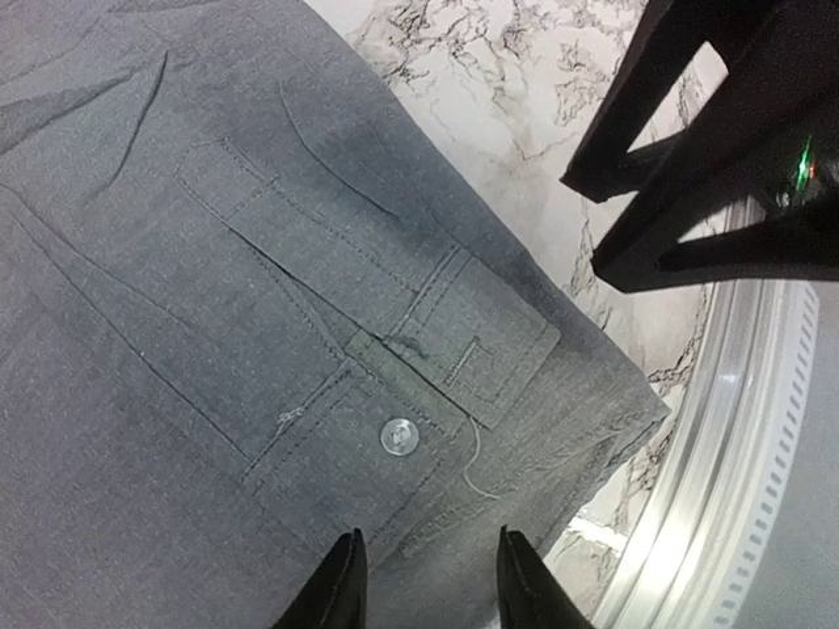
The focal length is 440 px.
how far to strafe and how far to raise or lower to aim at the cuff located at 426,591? 0.1 inches left and 2.4 inches down should do it.
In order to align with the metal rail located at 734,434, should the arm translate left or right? That's right.
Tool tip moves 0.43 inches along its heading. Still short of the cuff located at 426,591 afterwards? yes
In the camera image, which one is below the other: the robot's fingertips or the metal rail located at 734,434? The robot's fingertips appear below the metal rail located at 734,434 in the camera image.
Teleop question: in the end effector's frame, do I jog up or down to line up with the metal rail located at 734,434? For pointing at the metal rail located at 734,434, the required vertical shift in gripper coordinates is down.
